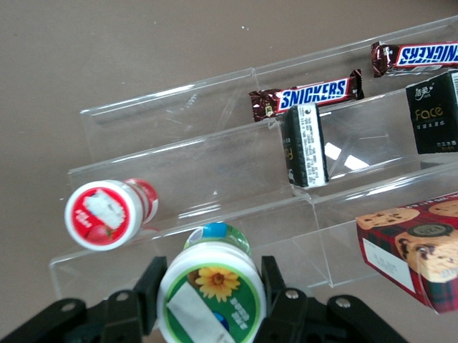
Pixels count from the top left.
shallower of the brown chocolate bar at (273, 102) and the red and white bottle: red and white bottle
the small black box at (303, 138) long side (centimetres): 7.3
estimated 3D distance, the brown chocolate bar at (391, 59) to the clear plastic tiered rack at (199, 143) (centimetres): 26.6
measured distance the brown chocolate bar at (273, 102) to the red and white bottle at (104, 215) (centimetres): 23.0
